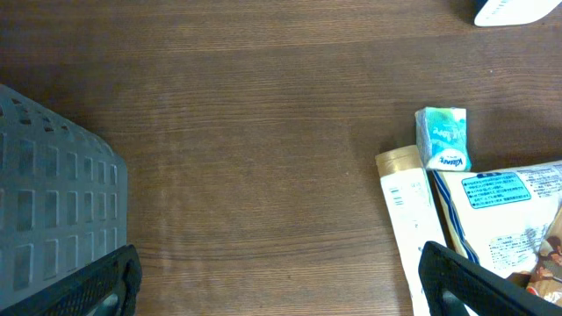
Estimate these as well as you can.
the packet at (500, 203) distance along gripper axis:
0.177 m.
axial distance tip to the grey basket at (63, 170):
0.129 m.
sideways move to the grey basket at (63, 170):
Left by 0.176 m.
sideways move to the packet at (500, 203):
Right by 0.232 m.
